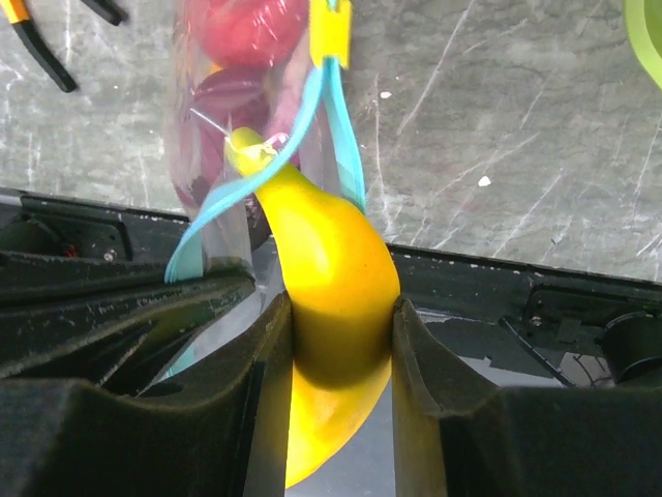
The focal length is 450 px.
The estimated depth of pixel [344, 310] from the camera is 5.0 inches.
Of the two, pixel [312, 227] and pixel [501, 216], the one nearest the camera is pixel [312, 227].
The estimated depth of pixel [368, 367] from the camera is 5.3 inches.
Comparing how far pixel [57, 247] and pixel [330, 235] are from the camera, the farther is pixel [57, 247].
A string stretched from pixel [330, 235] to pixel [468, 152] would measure 10.2 inches.
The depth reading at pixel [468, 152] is 13.8 inches.
